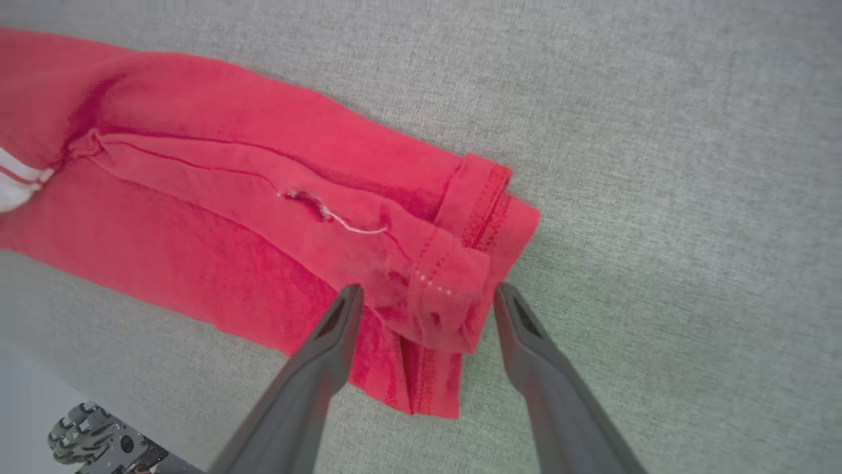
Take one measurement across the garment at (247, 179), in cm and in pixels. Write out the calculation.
Real size ≈ 12.6 cm
Edge pixels: (193, 317), (285, 84)
Size in the image = √((285 - 193)² + (317 - 84)²) = 251 px
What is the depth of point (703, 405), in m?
0.12
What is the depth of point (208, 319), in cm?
16.3
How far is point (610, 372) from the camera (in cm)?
12.7
